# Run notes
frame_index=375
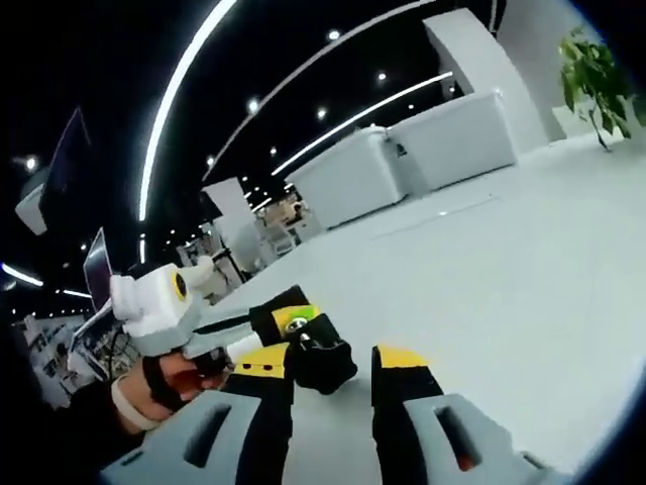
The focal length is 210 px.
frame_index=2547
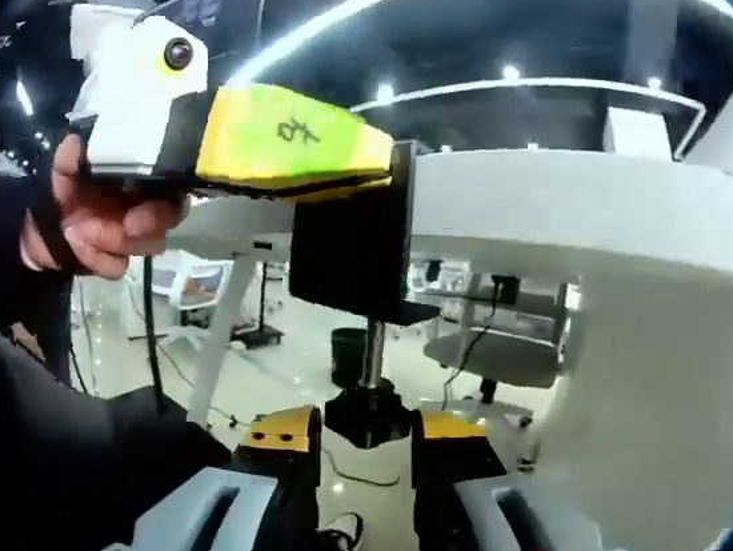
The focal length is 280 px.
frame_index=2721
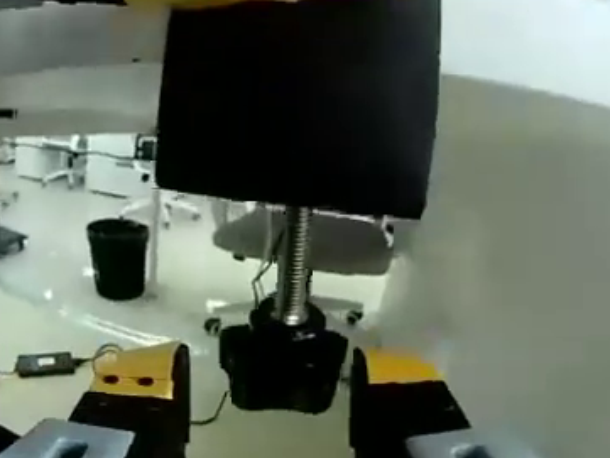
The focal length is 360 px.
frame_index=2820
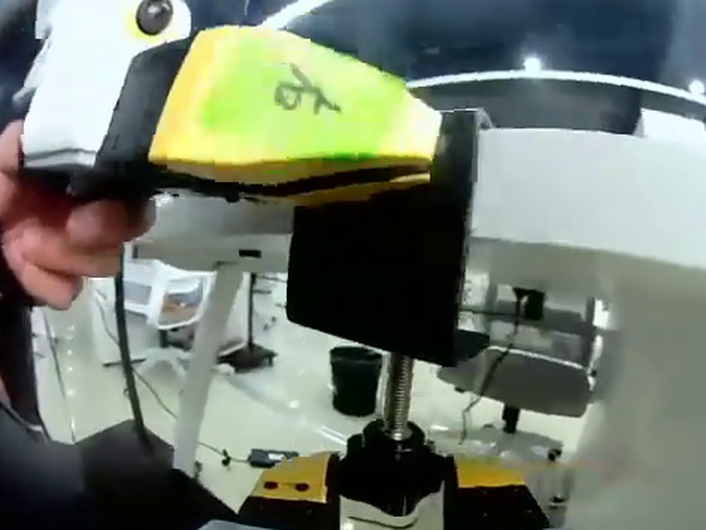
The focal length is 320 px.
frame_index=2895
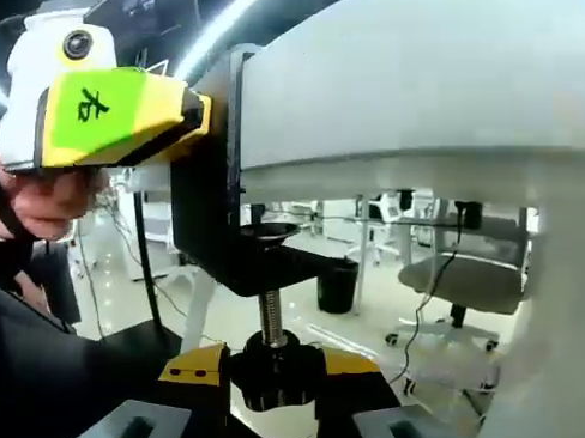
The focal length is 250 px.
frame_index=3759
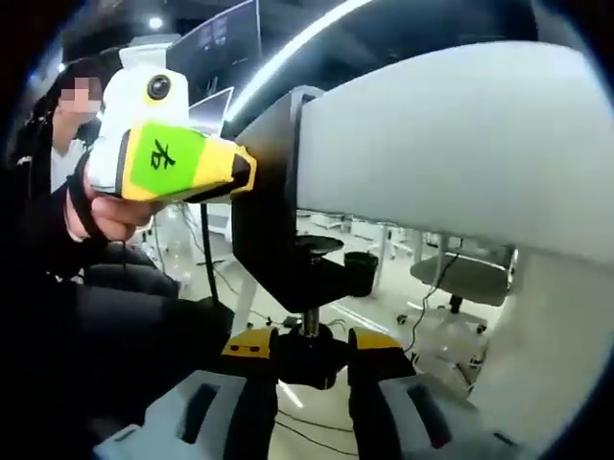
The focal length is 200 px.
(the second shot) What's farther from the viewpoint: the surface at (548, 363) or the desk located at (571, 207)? The surface at (548, 363)
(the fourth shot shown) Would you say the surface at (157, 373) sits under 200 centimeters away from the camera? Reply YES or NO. YES
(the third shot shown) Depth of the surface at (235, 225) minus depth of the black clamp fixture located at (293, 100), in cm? About 86.1 centimeters
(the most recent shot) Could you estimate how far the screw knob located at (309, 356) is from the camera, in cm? About 7.8 centimeters
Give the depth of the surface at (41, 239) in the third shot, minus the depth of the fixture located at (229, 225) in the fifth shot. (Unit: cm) 145.9 centimeters
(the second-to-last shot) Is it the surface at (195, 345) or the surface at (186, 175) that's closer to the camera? The surface at (186, 175)
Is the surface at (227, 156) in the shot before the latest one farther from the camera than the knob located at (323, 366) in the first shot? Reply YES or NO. NO
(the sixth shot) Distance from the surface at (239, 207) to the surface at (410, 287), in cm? About 162.7 centimeters
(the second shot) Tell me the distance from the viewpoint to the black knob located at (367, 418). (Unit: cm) About 10.1 centimeters
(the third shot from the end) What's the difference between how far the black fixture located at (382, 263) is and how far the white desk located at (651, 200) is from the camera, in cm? About 3.1 centimeters
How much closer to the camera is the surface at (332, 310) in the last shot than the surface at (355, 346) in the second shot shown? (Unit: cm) 27.4 centimeters
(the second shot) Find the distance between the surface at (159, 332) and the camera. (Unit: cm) About 144.7 centimeters
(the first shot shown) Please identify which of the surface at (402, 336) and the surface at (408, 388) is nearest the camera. The surface at (408, 388)
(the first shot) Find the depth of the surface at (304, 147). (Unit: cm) About 463.4 centimeters
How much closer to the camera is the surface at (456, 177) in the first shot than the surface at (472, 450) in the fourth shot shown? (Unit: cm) 39.3 centimeters
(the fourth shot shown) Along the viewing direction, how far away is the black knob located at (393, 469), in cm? About 7.9 centimeters
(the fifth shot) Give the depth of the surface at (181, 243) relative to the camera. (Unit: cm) About 7.7 centimeters
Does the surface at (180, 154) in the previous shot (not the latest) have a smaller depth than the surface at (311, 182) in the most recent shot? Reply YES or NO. NO
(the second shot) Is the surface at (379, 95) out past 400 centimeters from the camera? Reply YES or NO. NO
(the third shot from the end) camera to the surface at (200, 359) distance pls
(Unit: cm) About 59.5 centimeters
